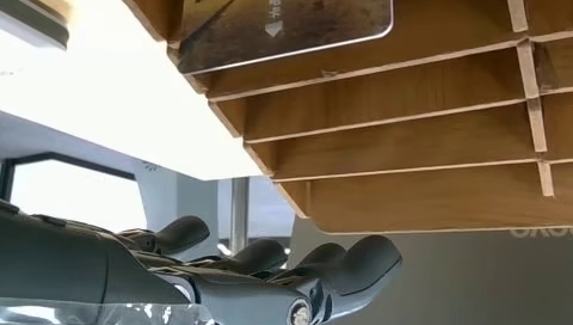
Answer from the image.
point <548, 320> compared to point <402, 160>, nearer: point <402, 160>
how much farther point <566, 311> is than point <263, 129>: 9 centimetres
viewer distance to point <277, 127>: 20 centimetres
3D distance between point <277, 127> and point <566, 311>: 20 centimetres
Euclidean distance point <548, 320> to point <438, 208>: 13 centimetres
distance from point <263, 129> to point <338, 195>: 6 centimetres
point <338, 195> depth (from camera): 24 centimetres
